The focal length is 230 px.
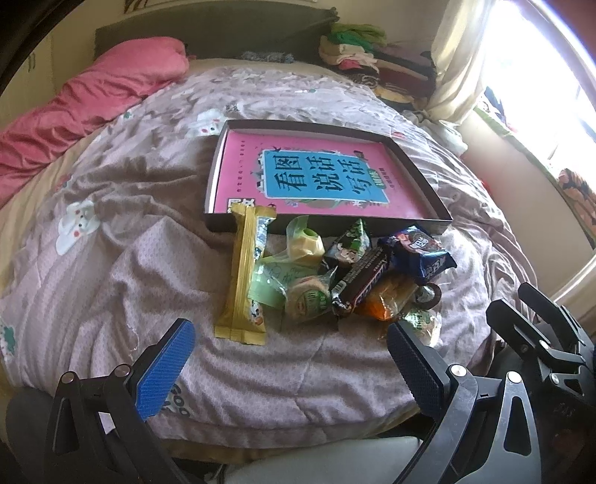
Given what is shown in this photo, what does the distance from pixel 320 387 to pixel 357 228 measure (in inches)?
5.78

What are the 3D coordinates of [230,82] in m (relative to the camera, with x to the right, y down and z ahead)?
(-0.209, -0.570, 0.584)

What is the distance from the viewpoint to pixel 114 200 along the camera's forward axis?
0.709 feet

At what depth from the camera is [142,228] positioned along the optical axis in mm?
197

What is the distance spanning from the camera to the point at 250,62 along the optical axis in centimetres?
115.8

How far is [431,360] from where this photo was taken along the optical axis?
67mm

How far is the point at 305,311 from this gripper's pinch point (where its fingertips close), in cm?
4.6

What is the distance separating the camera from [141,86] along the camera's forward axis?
0.459 metres

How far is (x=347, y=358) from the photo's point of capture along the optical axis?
170 mm

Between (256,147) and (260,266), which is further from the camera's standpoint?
(256,147)

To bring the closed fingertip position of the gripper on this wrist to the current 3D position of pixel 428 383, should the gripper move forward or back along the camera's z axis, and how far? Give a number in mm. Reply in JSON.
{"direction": "back", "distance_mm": 69}

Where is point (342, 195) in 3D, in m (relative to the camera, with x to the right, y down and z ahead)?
(0.062, -0.076, 0.283)

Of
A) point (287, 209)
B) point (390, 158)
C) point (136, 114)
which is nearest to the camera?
point (287, 209)

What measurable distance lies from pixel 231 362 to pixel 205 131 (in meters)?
0.358

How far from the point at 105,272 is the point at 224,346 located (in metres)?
0.144

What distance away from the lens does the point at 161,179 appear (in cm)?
24.8

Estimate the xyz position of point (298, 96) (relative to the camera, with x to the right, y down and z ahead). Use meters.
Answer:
(0.017, -0.481, 0.577)

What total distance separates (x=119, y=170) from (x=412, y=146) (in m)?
0.586

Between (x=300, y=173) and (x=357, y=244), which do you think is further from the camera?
(x=300, y=173)

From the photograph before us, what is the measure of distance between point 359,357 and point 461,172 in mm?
524

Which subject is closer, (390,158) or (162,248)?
(162,248)

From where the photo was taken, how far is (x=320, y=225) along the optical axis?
0.222m

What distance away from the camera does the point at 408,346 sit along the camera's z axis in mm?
81

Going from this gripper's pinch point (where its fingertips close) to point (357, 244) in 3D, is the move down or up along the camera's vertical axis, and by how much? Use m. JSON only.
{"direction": "up", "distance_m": 0.045}

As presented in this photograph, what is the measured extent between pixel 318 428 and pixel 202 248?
18.5 centimetres

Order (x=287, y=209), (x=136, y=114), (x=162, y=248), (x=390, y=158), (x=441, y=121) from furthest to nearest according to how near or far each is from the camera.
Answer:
(x=441, y=121) > (x=136, y=114) > (x=390, y=158) > (x=287, y=209) > (x=162, y=248)

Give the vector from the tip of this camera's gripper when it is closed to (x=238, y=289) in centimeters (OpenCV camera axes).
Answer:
(-3.9, -1.0, 3.2)
